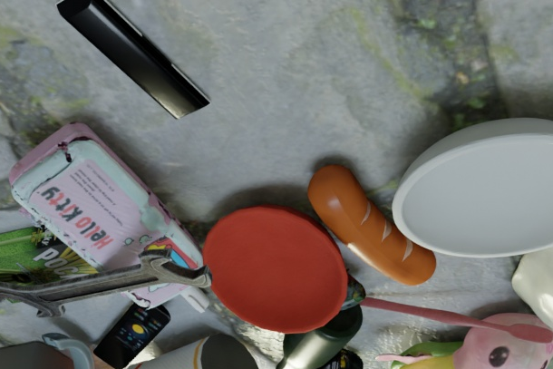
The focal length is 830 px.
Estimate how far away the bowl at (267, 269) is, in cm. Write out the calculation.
Opposite edges: (205, 264), (345, 264)
Real span ≈ 11.4 cm
Span in pixels = 345 − 205 = 140 px
Distance = focal length × real span / span in pixels = 830 × 11.4 / 140 = 67.6 cm
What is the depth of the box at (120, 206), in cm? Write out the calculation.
Opposite edges: (38, 144), (201, 311)
Real span ≈ 18.4 cm
Span in pixels = √((201 − 38)² + (311 − 144)²) = 233 px
Distance = focal length × real span / span in pixels = 830 × 18.4 / 233 = 65.5 cm
